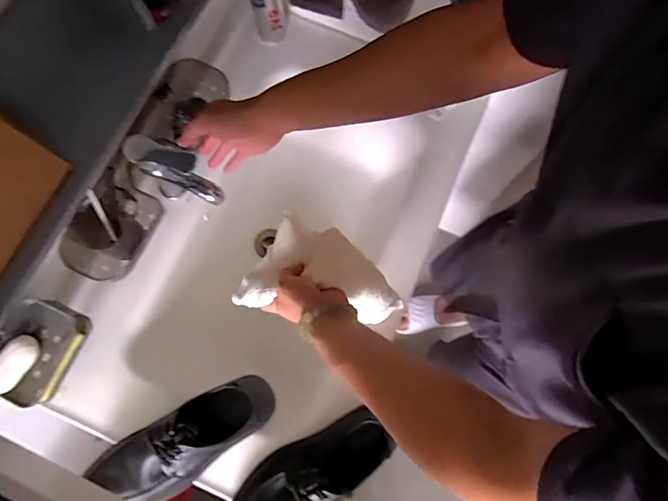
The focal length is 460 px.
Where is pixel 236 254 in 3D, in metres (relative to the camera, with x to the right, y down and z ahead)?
(-0.184, 0.008, 0.877)

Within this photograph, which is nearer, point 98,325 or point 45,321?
point 45,321

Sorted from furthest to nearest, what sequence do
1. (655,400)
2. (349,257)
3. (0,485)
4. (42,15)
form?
(349,257), (42,15), (0,485), (655,400)

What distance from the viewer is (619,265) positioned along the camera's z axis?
0.29 meters

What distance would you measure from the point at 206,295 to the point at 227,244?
10.1cm

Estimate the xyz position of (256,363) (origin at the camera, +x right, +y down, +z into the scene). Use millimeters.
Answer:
(-140, 205, 839)

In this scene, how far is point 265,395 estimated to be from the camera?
68.0cm

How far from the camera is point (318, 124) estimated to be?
537 millimetres

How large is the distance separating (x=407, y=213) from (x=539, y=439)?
0.54 meters

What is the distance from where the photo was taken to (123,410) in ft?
2.38

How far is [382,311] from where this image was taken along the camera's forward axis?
642 millimetres

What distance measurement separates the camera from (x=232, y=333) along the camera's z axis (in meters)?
0.84

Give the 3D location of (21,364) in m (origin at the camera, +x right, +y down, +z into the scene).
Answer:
(-0.424, 0.155, 0.638)

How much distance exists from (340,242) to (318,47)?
44.3 cm

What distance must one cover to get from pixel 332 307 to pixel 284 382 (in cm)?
35.0

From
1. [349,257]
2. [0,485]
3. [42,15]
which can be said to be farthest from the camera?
[349,257]

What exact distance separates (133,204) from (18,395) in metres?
0.30

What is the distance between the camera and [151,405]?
741mm

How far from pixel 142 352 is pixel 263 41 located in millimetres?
589

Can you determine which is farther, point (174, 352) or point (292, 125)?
point (174, 352)

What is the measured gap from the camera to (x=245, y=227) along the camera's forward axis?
87.5 cm

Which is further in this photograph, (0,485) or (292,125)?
(292,125)

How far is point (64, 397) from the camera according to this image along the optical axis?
0.70 meters
